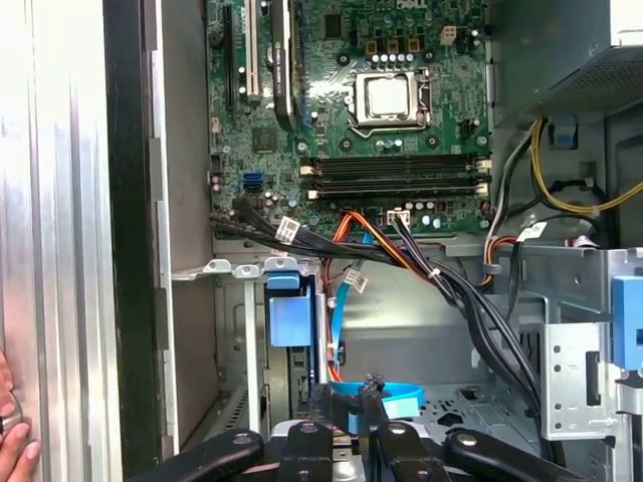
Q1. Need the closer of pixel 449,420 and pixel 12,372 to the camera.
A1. pixel 449,420

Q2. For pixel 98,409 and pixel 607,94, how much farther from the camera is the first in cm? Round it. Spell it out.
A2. ten centimetres

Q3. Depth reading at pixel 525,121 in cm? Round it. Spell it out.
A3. thirty-three centimetres

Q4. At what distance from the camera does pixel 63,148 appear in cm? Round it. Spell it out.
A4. thirty-seven centimetres

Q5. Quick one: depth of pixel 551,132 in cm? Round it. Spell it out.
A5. thirty-five centimetres

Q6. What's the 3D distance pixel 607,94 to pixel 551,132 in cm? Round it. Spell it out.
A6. eight centimetres

